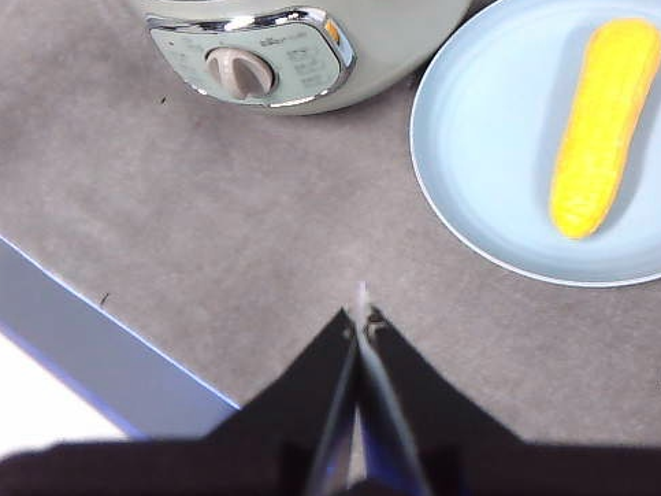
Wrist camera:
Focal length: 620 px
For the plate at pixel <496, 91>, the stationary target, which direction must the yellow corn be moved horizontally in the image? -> Left.
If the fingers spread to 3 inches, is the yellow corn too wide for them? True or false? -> False.
